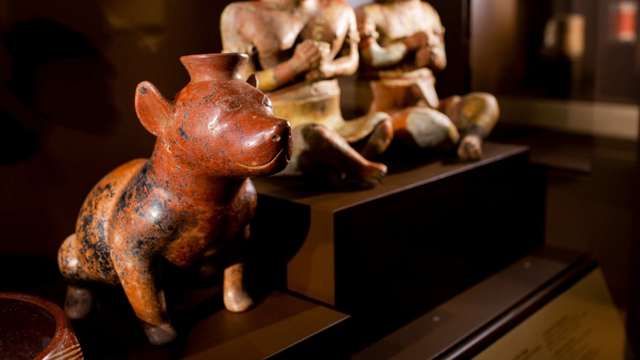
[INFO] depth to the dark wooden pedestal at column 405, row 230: 1301 mm
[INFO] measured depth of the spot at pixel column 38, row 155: 1158 mm
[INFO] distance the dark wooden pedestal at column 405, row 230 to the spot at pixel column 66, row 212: 465 mm
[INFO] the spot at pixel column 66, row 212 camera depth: 1200 mm
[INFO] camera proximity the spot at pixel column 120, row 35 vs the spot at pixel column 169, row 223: The spot at pixel column 169, row 223
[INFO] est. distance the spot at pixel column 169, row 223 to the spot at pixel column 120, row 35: 335 mm
